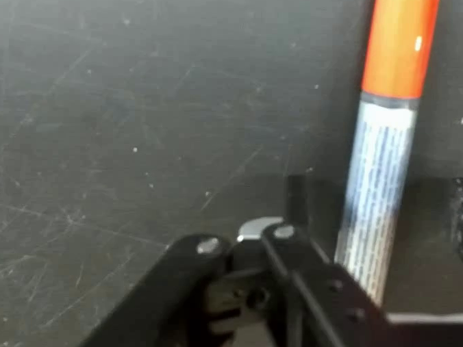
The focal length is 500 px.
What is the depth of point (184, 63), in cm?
16.5
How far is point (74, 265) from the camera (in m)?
0.190
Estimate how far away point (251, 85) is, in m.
0.166
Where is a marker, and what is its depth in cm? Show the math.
Location: (385, 125)
Opposite edges: (355, 128), (412, 138)
Span in the image = sqrt((412 - 355)^2 + (138 - 128)^2) = 58 px
Actual span: about 1.8 cm
Distance from the camera = focal length * actual span / span in the image = 500 * 1.8 / 58 = 15.5 cm
